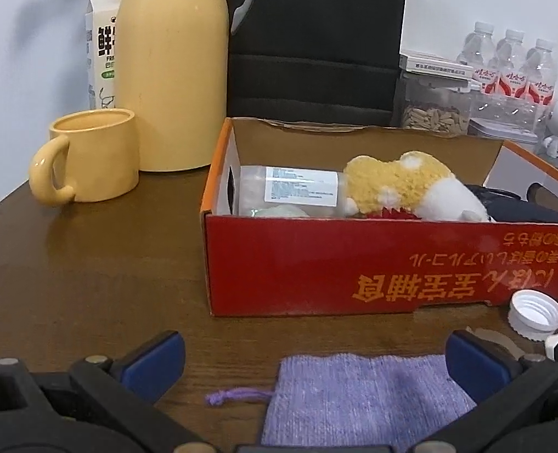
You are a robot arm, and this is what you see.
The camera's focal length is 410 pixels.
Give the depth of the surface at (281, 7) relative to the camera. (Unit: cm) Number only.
50.9
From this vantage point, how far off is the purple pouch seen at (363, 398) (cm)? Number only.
16.7
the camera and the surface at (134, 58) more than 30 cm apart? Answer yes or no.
Yes
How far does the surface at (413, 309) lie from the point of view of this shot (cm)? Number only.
25.1
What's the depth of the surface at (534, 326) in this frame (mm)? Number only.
221
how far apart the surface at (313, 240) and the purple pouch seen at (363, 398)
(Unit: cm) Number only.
8.8
